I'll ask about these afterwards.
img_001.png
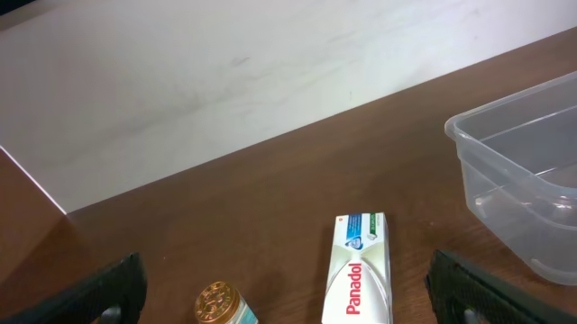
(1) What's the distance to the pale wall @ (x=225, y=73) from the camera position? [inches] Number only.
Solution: 22.3
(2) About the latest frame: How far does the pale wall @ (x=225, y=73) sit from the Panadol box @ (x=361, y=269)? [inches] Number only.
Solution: 17.8
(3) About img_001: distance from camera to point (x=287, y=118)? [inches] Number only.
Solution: 24.3
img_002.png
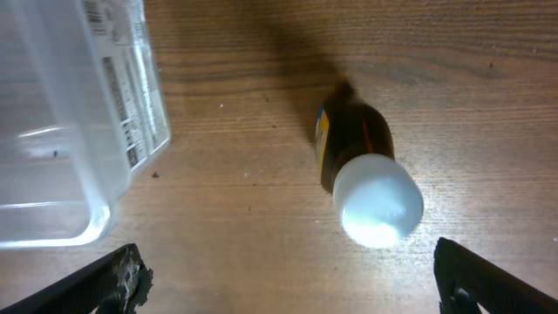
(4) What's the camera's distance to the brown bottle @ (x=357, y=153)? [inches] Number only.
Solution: 4.7
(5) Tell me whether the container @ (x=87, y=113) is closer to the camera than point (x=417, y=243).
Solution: Yep
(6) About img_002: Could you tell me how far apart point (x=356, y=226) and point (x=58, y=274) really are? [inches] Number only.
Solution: 12.2
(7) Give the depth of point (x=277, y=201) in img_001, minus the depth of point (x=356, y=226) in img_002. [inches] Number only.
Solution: 13.0
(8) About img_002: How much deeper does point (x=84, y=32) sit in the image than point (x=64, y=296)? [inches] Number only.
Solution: 2.3
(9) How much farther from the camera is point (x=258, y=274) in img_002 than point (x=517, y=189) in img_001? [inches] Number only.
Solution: 2.3
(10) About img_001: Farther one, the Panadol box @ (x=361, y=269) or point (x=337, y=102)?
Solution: point (x=337, y=102)
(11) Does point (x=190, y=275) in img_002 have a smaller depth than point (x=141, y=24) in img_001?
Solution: Yep
